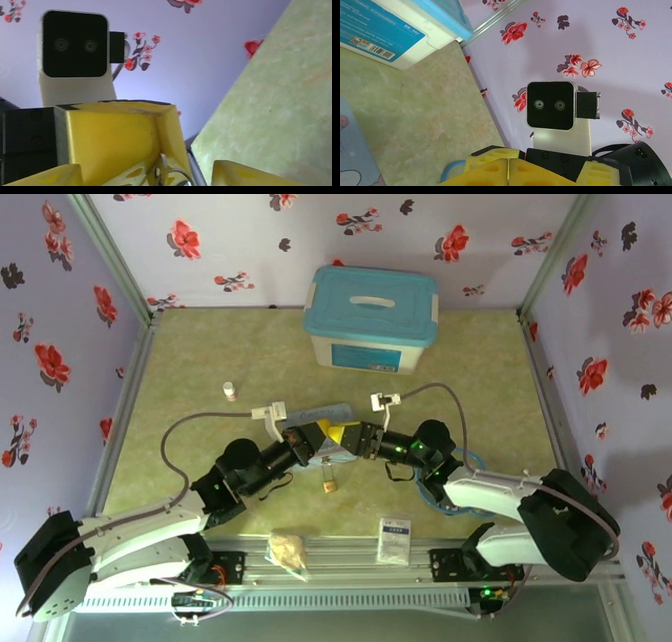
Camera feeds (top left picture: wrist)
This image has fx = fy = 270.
Prompt: How far apart sideways are the gripper tips and the key at pixel [157, 178], and in what direction? Answer in cm.
Response: Right: 0.4 centimetres.

Prompt: How far into the scene is the key at pixel [157, 178], counting from the camera?
1. 9.2 centimetres
2. 1.5 centimetres
3. 2.7 centimetres
4. 5.0 centimetres
Response: 1

